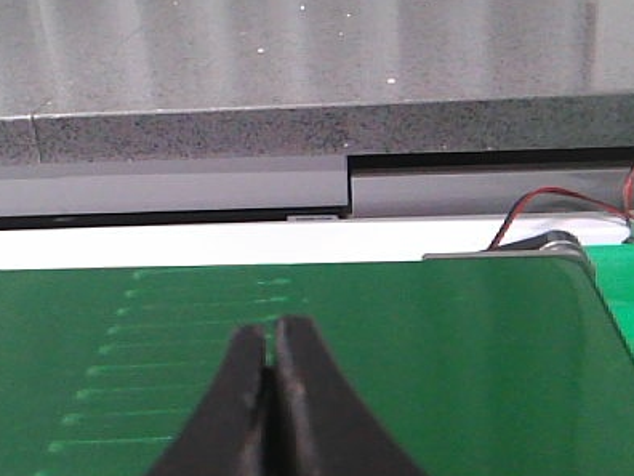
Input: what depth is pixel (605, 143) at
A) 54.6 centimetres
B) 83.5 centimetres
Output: A
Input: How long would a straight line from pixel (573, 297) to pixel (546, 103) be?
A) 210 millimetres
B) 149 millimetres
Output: A
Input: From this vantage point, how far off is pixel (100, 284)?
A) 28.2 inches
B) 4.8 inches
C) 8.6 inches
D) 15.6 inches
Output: D
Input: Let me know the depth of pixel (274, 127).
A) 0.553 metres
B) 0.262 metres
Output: A
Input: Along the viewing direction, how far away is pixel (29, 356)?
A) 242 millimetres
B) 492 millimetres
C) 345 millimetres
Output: C
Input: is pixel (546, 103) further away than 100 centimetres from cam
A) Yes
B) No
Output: B
